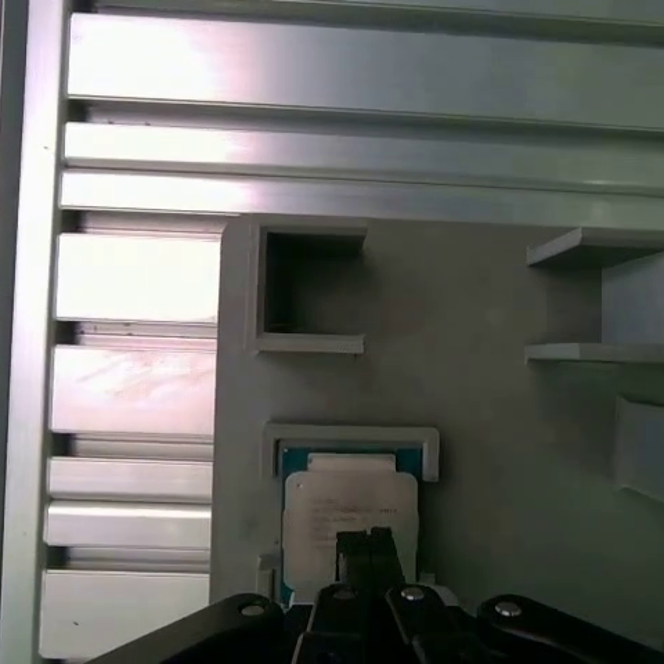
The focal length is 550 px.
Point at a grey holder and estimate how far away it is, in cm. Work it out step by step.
Location: (642, 321)
Edges: (607, 362), (609, 232)
Apparent size = √((609 - 607)² + (362 - 232)²) = 130 px
True size ≈ 3.8 cm
Distance = focal length · true size / apparent size = 550 · 3.8 / 130 = 16.1 cm
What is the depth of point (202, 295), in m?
0.197
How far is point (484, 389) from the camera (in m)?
0.193
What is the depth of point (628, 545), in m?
0.195
